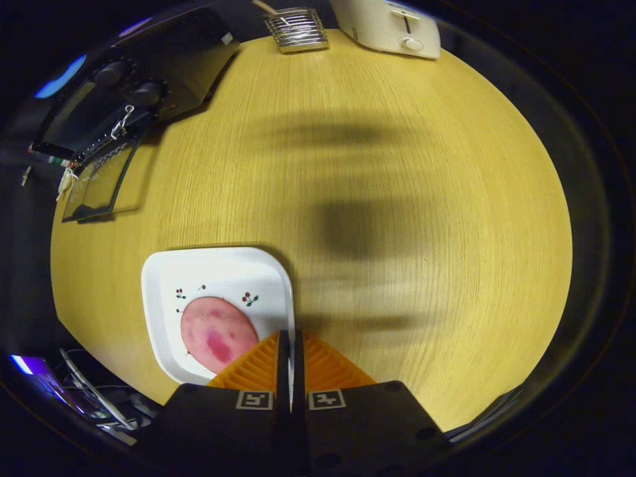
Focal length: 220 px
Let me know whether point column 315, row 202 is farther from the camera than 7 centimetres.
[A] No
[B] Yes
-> B
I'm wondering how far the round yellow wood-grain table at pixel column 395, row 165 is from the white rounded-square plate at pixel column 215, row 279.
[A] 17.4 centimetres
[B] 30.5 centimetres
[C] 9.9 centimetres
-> A
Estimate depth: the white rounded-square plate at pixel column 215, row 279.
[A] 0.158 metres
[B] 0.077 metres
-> A
